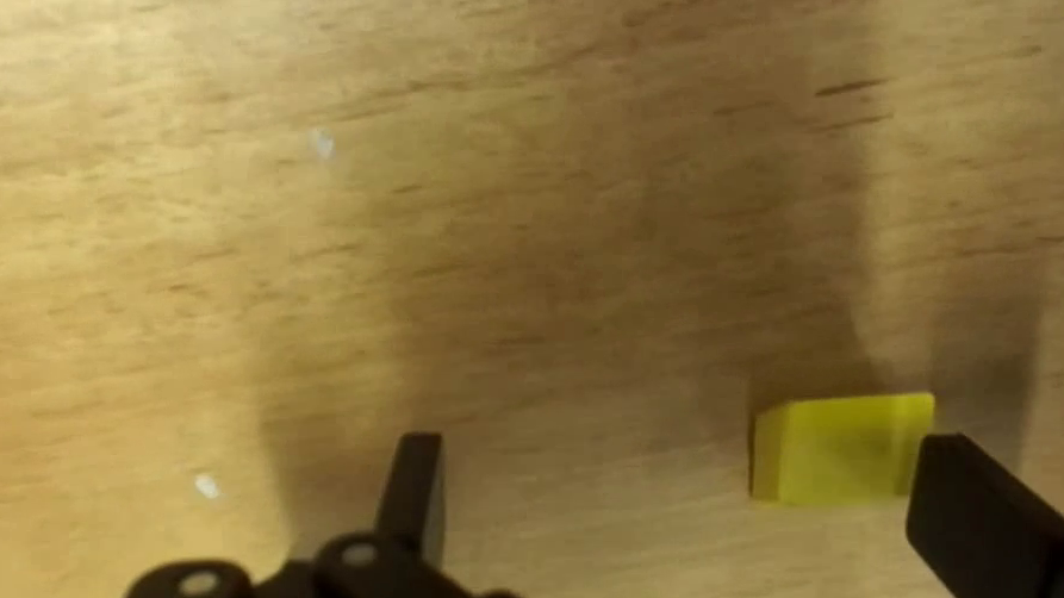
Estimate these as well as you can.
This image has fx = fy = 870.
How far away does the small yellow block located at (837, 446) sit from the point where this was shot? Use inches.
approx. 6.2 in
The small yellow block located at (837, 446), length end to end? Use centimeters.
approx. 2.9 cm
